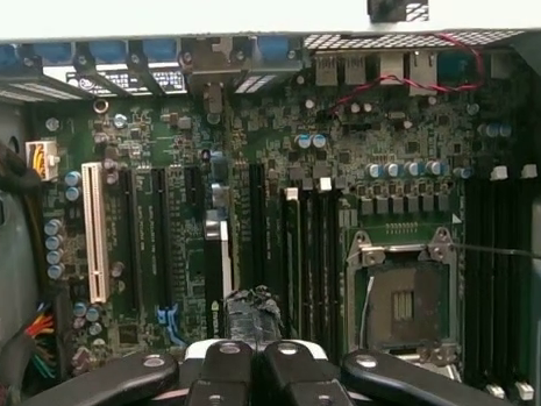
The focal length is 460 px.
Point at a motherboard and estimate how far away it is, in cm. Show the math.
Location: (311, 191)
Edge pixels: (46, 221), (468, 208)
Apparent span = sqrt((468 - 46)^2 + (221 - 208)^2) = 422 px
Physical span: about 27.4 cm
Distance from the camera = focal length * physical span / apparent span = 460 * 27.4 / 422 = 29.9 cm
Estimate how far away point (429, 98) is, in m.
0.290
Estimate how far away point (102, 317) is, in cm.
29.4
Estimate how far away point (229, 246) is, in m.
0.236
